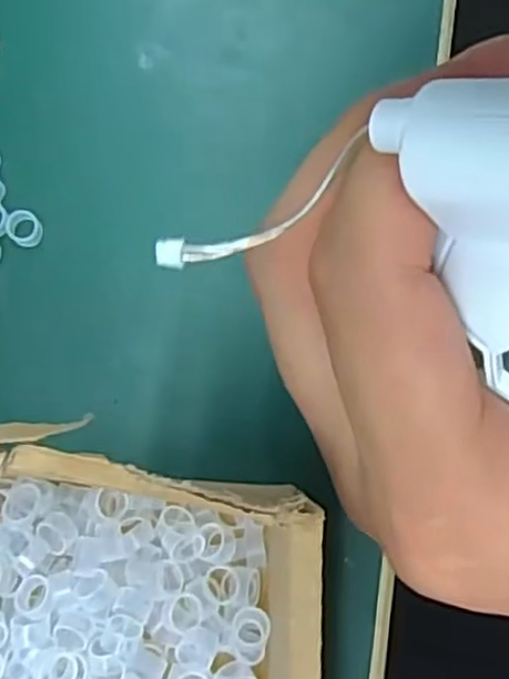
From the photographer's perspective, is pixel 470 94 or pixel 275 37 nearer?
pixel 470 94

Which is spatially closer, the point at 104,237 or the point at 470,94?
the point at 470,94

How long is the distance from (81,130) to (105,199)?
22 mm

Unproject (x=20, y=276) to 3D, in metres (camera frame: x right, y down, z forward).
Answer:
(-0.063, -0.017, 0.207)

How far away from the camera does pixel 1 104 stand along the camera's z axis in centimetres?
21.6

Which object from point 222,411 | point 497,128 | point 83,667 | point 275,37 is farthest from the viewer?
point 275,37

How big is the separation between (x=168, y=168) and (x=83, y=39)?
0.165 feet

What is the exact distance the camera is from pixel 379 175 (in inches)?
4.41

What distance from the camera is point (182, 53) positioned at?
22.1 centimetres

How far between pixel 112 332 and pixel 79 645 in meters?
0.076

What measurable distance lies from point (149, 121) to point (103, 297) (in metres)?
0.053

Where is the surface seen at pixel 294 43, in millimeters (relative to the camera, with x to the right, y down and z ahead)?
(11, -84, 218)

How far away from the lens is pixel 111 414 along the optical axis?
0.652ft

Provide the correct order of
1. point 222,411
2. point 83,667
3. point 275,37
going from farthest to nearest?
point 275,37, point 222,411, point 83,667

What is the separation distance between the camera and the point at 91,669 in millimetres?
171

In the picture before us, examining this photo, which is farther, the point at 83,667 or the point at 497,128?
the point at 83,667

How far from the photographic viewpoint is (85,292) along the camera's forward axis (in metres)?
0.207

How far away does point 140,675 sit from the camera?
17.2 cm

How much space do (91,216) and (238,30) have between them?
6.9 centimetres

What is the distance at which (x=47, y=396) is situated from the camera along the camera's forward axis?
0.200 metres

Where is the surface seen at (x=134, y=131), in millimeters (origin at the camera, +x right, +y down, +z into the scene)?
(-34, -59, 216)

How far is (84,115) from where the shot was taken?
0.218 m
